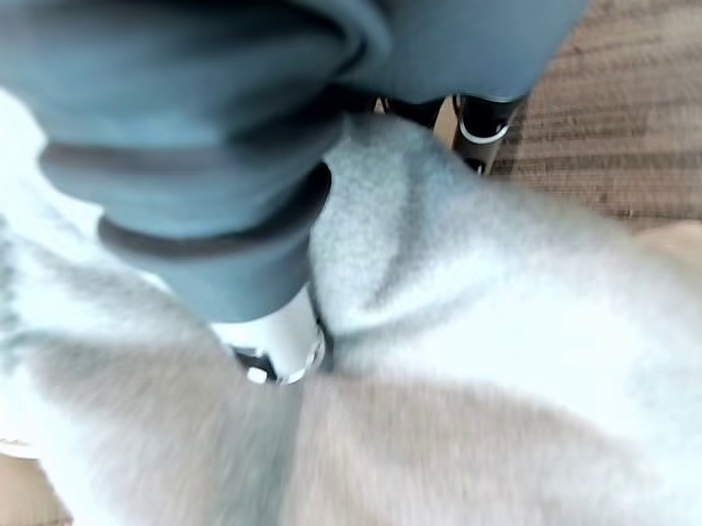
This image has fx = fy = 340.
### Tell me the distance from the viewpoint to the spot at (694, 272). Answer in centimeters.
8.7 cm.

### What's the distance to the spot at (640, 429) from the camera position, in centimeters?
8.9 cm.

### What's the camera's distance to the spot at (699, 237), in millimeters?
91 mm.

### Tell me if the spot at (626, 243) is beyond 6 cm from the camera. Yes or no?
Yes.

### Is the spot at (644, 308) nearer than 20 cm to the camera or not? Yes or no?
Yes.

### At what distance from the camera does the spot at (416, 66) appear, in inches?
2.6 in.

